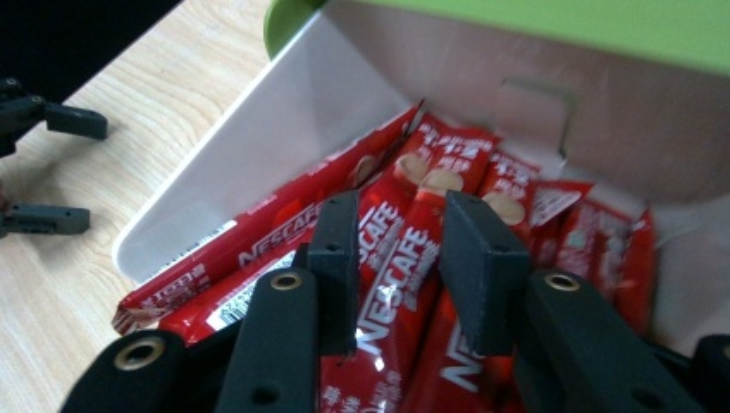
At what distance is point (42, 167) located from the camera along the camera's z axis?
325 millimetres

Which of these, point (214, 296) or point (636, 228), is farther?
point (636, 228)

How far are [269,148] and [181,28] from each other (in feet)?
1.127

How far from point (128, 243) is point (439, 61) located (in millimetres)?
124

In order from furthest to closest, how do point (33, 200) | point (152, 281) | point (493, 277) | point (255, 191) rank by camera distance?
1. point (33, 200)
2. point (255, 191)
3. point (152, 281)
4. point (493, 277)

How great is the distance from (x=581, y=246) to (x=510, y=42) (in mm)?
75

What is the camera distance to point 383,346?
9.2 centimetres

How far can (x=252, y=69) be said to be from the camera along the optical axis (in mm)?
322

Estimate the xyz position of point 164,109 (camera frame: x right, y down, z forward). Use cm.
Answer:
(-17.6, -8.5, 32.8)

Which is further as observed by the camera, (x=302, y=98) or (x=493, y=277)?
(x=302, y=98)

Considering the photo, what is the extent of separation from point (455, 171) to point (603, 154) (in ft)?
0.192

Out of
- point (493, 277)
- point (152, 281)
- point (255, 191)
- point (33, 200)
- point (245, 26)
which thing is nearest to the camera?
point (493, 277)

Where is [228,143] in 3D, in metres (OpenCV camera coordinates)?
(-0.043, -0.020, 0.117)

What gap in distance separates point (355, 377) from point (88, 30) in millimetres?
625

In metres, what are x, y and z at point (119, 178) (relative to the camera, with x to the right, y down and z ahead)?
(-0.197, -0.023, 0.299)

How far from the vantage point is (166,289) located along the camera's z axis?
0.345ft

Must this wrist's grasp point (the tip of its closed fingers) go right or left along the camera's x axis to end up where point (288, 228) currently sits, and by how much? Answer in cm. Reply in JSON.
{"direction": "left", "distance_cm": 3.5}

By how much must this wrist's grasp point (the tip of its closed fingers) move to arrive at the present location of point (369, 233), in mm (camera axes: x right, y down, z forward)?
(-7, 2, 6)

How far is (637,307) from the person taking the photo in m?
0.118

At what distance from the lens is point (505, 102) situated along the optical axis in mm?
148

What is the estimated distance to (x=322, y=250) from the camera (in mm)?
73

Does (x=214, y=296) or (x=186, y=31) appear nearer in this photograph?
(x=214, y=296)

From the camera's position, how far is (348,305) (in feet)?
0.240

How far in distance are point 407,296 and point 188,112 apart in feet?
0.950

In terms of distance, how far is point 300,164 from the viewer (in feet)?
0.477

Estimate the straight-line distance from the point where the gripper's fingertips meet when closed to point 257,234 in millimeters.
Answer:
46

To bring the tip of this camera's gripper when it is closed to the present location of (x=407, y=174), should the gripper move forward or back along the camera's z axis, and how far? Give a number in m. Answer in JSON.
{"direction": "forward", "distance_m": 0.027}
